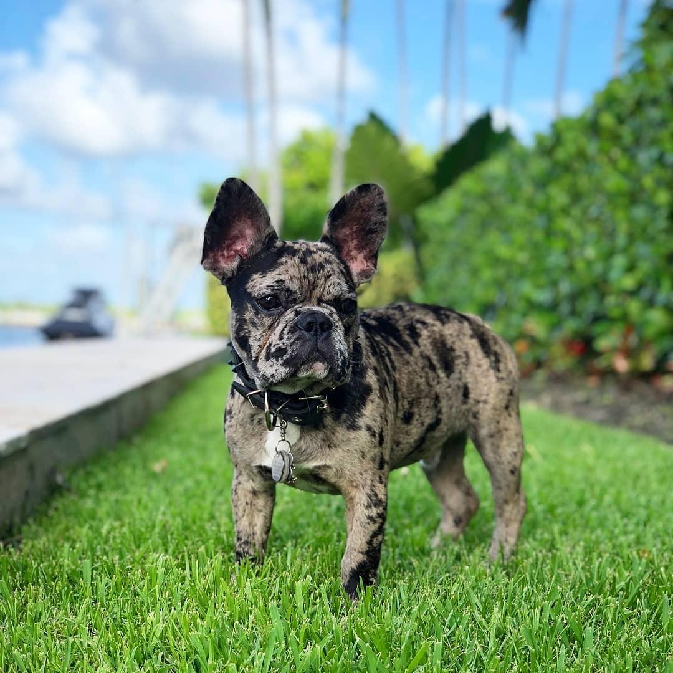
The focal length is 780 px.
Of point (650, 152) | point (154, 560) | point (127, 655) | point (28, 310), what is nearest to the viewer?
point (127, 655)

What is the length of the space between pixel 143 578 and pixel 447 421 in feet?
5.29

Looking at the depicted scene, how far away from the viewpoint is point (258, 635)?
282 centimetres

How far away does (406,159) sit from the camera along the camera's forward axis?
1884 centimetres

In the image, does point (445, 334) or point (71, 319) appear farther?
point (71, 319)

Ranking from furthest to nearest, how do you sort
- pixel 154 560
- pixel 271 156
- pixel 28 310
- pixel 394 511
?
1. pixel 28 310
2. pixel 271 156
3. pixel 394 511
4. pixel 154 560

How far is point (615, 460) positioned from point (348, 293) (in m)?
4.49

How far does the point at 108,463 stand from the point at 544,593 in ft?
12.9

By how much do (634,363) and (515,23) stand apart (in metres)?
14.2

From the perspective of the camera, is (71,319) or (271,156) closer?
(271,156)

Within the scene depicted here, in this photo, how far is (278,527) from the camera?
4.42 metres

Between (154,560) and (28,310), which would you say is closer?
(154,560)

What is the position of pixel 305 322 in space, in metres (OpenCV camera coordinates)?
(-0.12, -0.05, 2.92)

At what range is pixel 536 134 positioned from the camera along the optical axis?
1146cm

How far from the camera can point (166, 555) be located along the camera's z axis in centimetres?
370

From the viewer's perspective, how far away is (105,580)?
3.36 metres

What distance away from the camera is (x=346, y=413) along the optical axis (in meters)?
3.20

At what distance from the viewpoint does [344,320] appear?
10.4 ft

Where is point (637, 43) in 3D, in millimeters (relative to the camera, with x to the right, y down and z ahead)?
(3726, -3625, 9664)

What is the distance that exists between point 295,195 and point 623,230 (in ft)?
117

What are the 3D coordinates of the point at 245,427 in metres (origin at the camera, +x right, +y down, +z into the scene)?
(-0.39, 0.39, 3.32)

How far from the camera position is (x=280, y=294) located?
3102 mm

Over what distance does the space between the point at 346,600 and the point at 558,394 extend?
27.6 feet
